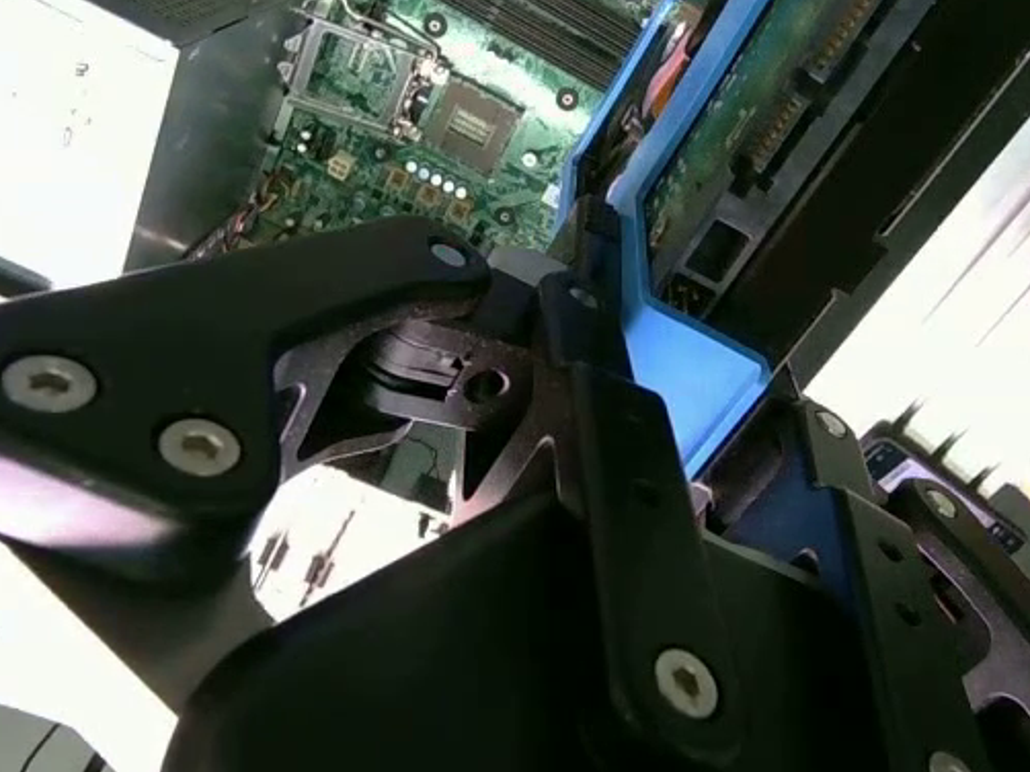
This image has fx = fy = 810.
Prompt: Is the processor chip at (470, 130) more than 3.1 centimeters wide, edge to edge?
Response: yep

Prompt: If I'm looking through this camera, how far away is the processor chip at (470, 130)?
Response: About 43.1 centimeters from the camera.

